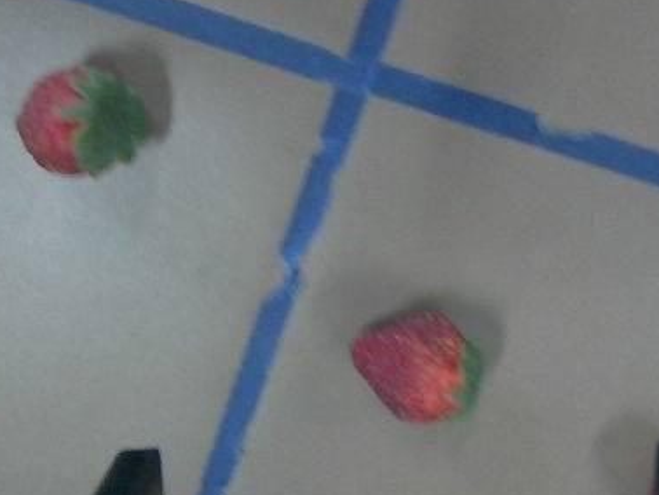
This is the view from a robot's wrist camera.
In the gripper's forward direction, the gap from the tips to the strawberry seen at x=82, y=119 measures 55 millimeters.
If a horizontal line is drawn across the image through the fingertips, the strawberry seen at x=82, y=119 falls above it.
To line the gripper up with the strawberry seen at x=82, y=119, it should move 80 millimeters left and 66 millimeters up.
